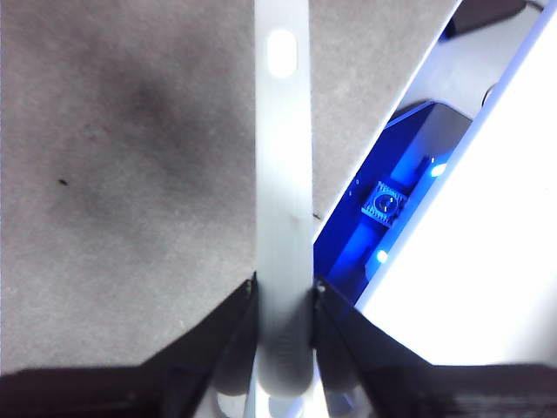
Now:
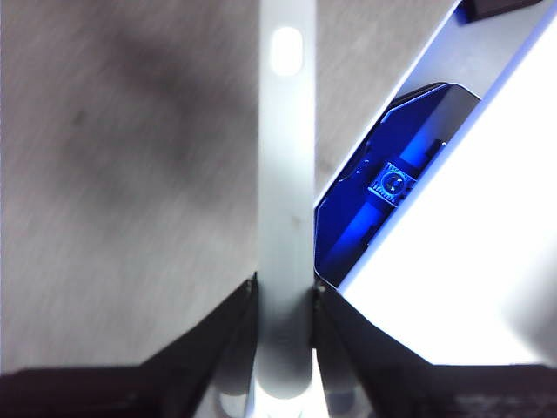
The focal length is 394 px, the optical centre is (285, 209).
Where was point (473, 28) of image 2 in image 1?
[454, 43]
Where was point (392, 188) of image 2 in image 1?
[385, 208]
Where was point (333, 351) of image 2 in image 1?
on the gripper
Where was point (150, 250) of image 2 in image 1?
[140, 311]
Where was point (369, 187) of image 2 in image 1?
[362, 208]
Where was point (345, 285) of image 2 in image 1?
hidden
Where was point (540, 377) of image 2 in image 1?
on the gripper
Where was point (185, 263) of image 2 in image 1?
[176, 321]
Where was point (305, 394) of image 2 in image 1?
moved
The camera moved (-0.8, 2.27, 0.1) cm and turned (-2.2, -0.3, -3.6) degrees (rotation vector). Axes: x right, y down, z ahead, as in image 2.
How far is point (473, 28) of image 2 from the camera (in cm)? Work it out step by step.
Match in image 1: (454, 43)
Lens distortion: small
With the camera's turn undone = (454, 43) rotated by (2.2, 0.3, 3.6) degrees = (470, 36)
Shift in y = 36 - 28 = 8 px, too small to triangulate
Estimated depth ≈ 99.6 cm
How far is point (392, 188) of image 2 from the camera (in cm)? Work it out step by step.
Match in image 1: (385, 208)
Lens distortion: small
With the camera's turn undone = (385, 208) rotated by (2.2, 0.3, 3.6) degrees = (388, 199)
Shift in y = 199 - 188 = 11 px
Pixels from centre = 199 - 209 = -10 px
Depth = (focal length × move down - pixels from centre × move ahead) / shift = (394 × 2.27 - (-10) × 0.1) / 11 = (894.38 - (-1)) / 11 = 895.38 / 11 = 81.4 cm
